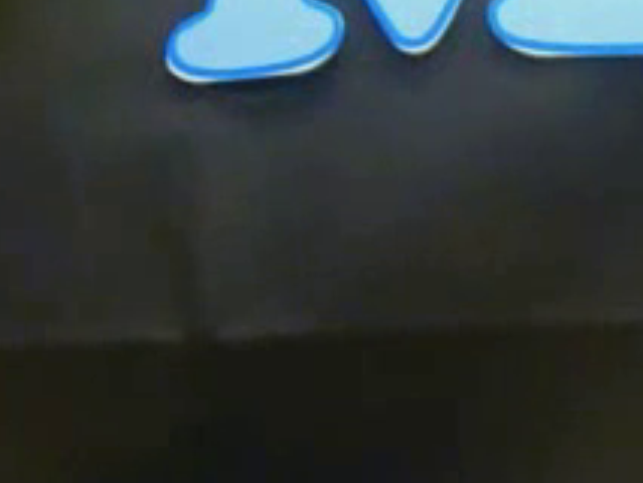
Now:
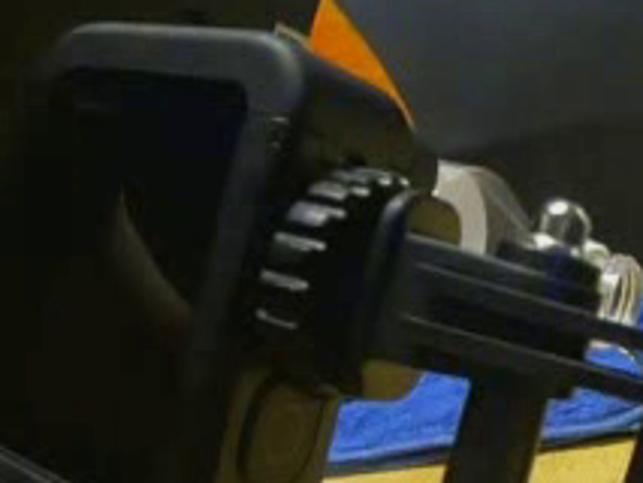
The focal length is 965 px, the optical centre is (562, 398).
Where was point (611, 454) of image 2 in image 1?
out of view
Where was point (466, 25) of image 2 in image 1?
[319, 186]
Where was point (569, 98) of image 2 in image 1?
[413, 294]
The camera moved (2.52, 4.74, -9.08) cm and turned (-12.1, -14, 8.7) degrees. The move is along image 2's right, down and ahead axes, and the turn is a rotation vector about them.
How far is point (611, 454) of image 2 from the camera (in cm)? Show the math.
In image 1: out of view, so can't triangulate
Depth ≈ 50.5 cm
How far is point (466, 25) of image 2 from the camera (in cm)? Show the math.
In image 1: (319, 186)
Lens distortion: too large to triangulate
Depth ≈ 60.3 cm
